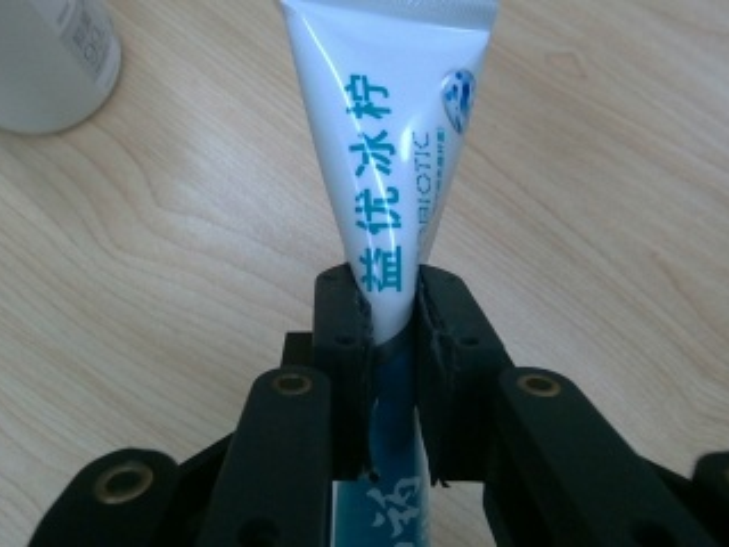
how far away is the white toothpaste tube near (395, 147) from the camera in this shot
I need it in centimetres. No need to be exact.
Somewhere near 9 cm.
Distance of the spot at (572, 53) from the lens? I need it in centimetres. No need to be exact.
24 cm, roughly.
How far off is the spot at (51, 390) from the spot at (192, 349)? I need it in centimetres. No need to be exact.
About 6 cm.
Report the depth value at the spot at (51, 390). I need it in centimetres. No need to be exact.
Around 19 cm.
Note to self: check how much farther the spot at (598, 217) is from the camera than the spot at (126, 422). I need it in centimetres. No need to be exact.
About 3 cm.
Measure how far the spot at (598, 217) and the white toothpaste tube near (395, 147) are from each other. I need it in centimetres. No need to be exact.
17 cm
How far does the camera sit from the spot at (156, 144)? I need it in centimetres. No need to be exact.
Its depth is about 21 cm.
